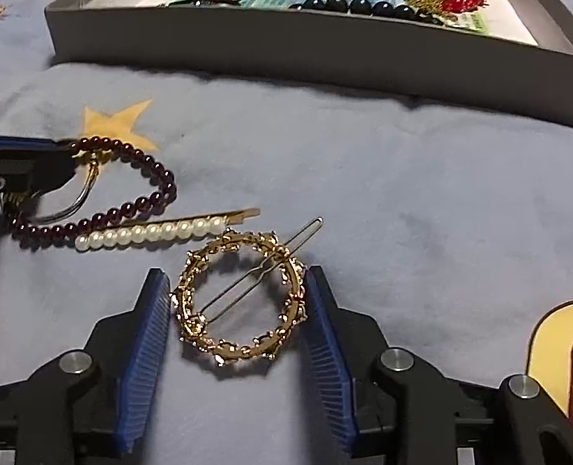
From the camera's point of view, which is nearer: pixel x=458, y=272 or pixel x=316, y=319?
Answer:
Pixel x=316, y=319.
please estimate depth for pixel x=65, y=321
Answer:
Its depth is about 12.5 cm.
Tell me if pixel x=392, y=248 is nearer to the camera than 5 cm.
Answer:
No.
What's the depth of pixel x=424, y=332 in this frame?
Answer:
It's roughly 11.7 cm from the lens.
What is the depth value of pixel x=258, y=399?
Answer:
Roughly 11.3 cm from the viewpoint.
